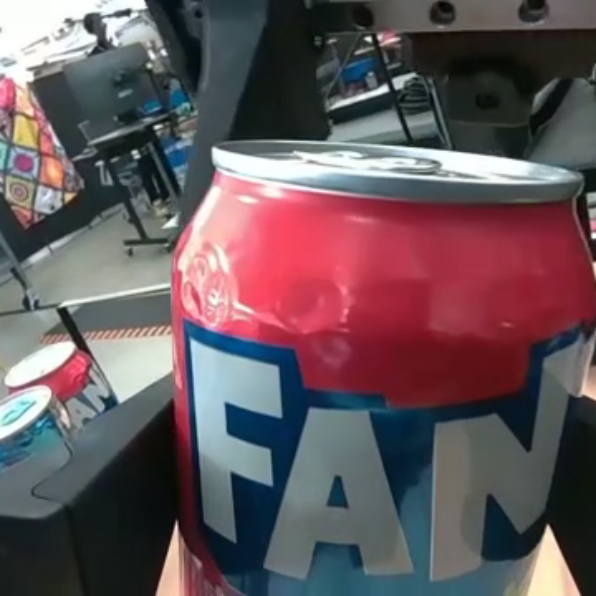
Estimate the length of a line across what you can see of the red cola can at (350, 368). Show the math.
Actual size ≈ 5.7 cm
Edge pixels: (174, 368), (585, 368)
Size in pixels = 585 − 174 = 411 px
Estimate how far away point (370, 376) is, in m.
0.062
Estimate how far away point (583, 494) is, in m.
0.082
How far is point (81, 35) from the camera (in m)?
5.018
